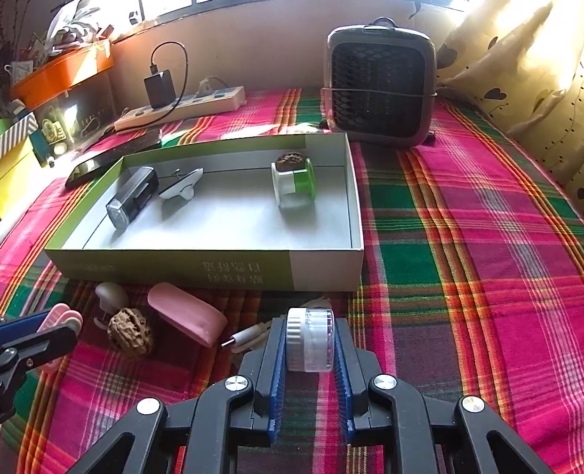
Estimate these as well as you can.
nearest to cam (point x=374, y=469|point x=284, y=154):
Point x=374, y=469.
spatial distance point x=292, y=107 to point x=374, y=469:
45.1 centimeters.
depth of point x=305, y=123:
35.9 centimeters.
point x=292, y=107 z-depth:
42.3 centimeters.
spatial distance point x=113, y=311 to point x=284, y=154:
19.6 centimeters.
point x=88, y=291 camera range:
18.6 centimeters.
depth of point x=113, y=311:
15.6 centimeters.
